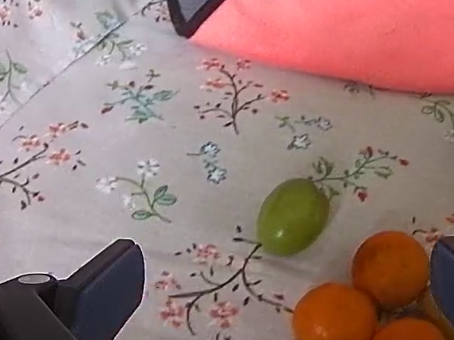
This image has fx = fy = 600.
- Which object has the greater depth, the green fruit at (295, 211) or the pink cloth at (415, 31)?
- the pink cloth
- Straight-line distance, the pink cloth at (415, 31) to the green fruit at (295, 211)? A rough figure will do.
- 0.15 meters
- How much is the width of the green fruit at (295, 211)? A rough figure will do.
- 0.03 meters
